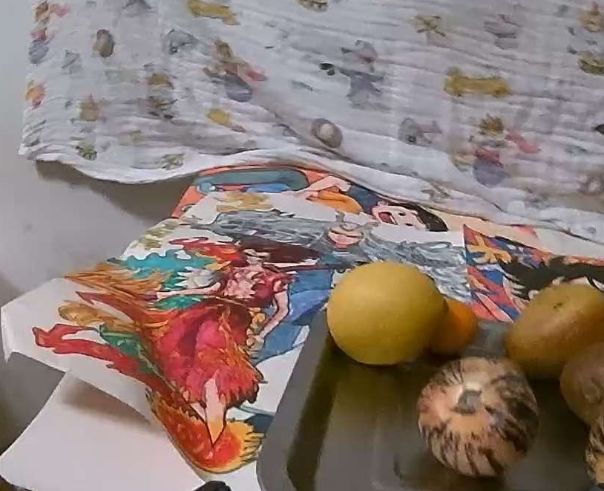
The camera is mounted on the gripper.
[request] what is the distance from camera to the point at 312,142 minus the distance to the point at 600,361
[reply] Roughly 14.9 inches farther from the camera.
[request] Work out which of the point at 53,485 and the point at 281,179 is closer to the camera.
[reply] The point at 53,485 is closer to the camera.
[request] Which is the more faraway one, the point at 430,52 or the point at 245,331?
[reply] The farther one is the point at 430,52.
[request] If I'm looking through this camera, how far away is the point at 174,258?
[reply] It's 15.1 inches away.
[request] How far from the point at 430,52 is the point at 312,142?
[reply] Looks like 6.5 inches.
